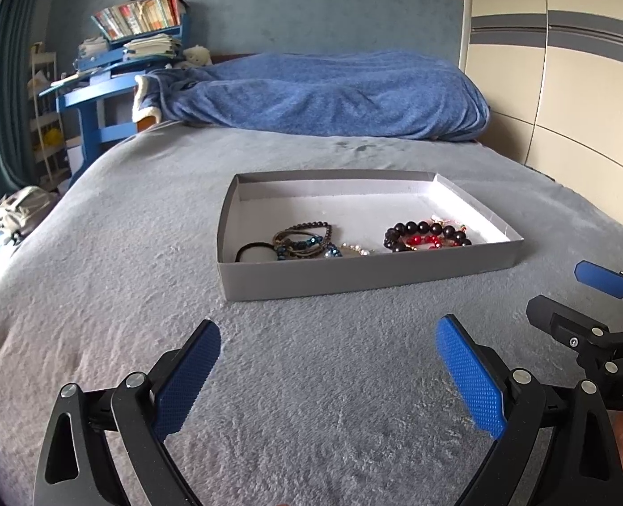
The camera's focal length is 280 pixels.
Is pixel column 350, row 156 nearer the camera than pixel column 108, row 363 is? no
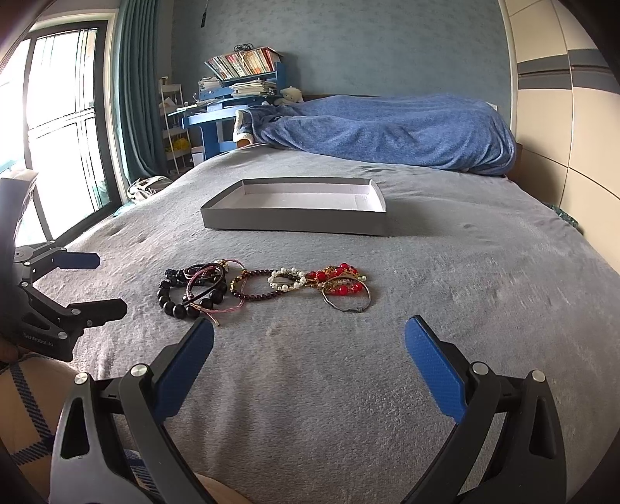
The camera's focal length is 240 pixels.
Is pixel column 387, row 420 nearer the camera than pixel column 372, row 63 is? yes
